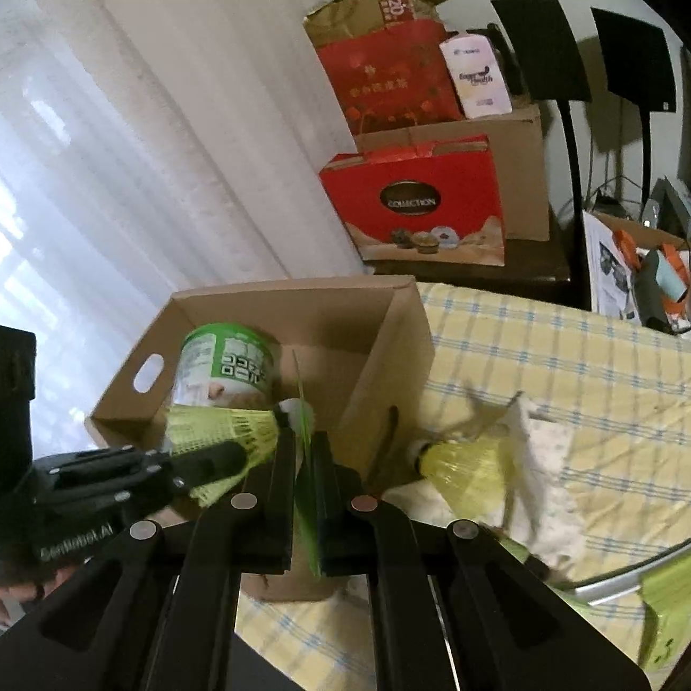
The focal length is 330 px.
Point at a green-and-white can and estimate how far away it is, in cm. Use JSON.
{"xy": [224, 368], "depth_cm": 27.6}
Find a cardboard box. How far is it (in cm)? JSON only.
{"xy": [425, 202], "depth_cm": 50.8}
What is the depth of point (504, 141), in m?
0.39
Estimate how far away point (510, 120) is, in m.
0.35
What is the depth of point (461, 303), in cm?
30.7
